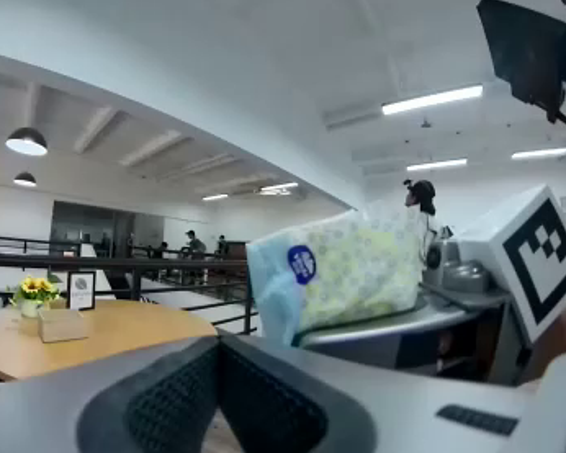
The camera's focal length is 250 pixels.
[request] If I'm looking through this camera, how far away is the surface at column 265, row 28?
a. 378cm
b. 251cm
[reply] b
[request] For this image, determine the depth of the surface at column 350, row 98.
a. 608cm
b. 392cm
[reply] b
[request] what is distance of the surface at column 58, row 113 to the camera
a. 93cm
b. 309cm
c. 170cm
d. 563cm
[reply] b
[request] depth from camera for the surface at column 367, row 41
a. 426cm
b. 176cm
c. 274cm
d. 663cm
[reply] c
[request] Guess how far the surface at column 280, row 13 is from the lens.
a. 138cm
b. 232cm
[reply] b
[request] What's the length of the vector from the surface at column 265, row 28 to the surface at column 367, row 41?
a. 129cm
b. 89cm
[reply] a
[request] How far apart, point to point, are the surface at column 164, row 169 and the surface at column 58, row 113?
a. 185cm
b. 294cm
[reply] b
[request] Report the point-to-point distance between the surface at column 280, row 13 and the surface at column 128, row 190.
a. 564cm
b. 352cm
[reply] a
